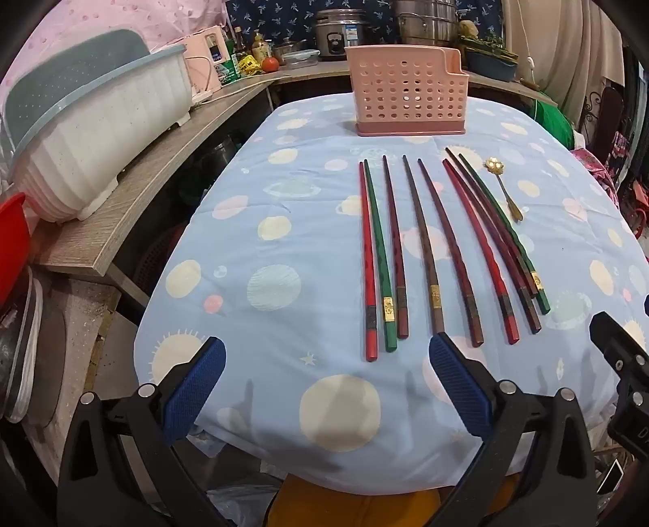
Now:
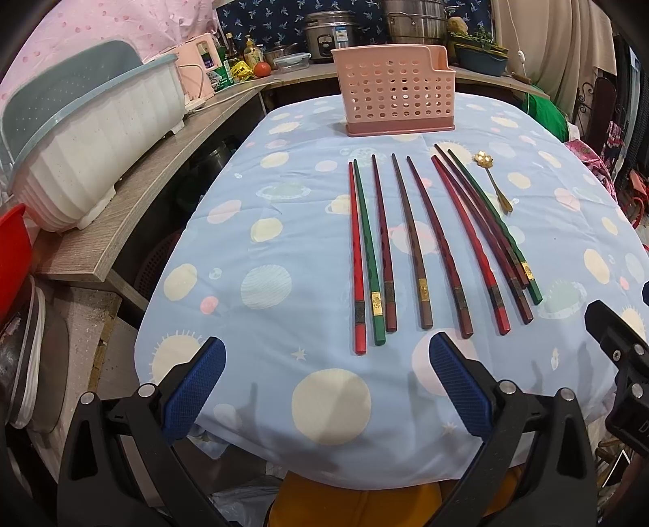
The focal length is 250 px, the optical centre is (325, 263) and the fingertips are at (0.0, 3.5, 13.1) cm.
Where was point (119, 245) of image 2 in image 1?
[121, 238]
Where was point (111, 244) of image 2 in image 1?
[112, 237]
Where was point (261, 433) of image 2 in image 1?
[254, 431]
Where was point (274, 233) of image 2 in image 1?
[282, 231]
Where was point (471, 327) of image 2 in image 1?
[481, 335]
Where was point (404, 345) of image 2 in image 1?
[415, 352]
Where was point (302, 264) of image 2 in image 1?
[312, 265]
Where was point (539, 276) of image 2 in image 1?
[546, 286]
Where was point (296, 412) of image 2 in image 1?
[304, 419]
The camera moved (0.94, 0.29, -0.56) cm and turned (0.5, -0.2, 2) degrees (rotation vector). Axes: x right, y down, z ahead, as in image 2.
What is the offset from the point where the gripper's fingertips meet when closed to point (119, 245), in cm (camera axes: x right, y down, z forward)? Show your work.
In image 1: (121, 238)
Lens distortion: too large to triangulate
Depth ≈ 21.1 cm
Right of the camera ≈ -23.2 cm
Down from the camera ≈ -2.0 cm
Offset = (right, down, depth) - fingertips = (-23.2, -2.0, 21.1) - (0.0, 3.5, 13.1) = (-23.2, -5.5, 8.0) cm
Between the fingers? no
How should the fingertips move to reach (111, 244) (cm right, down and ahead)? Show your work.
In image 1: (112, 237)
Lens distortion: too large to triangulate
Depth ≈ 19.8 cm
Right of the camera ≈ -23.3 cm
Down from the camera ≈ -2.0 cm
Offset = (right, down, depth) - fingertips = (-23.3, -2.0, 19.8) - (0.0, 3.5, 13.1) = (-23.3, -5.5, 6.7) cm
Between the fingers? no
